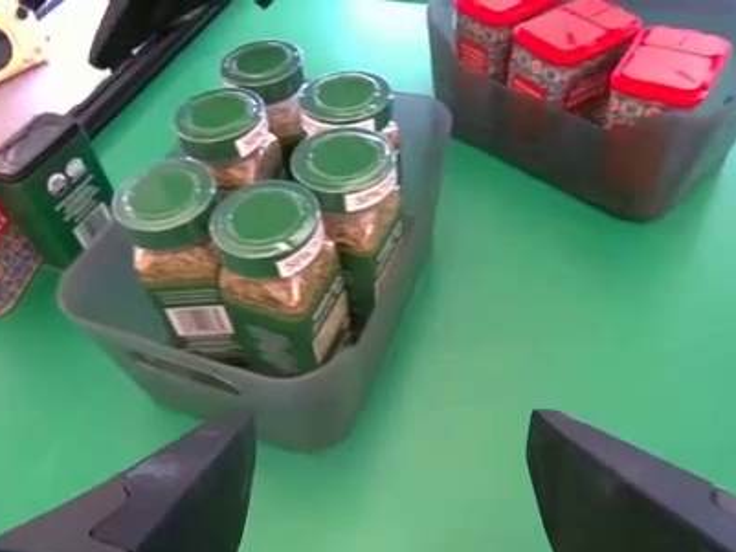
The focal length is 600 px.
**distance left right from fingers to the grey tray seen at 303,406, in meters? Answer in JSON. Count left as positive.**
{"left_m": 0.022}

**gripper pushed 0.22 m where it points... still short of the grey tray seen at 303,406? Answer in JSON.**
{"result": false}

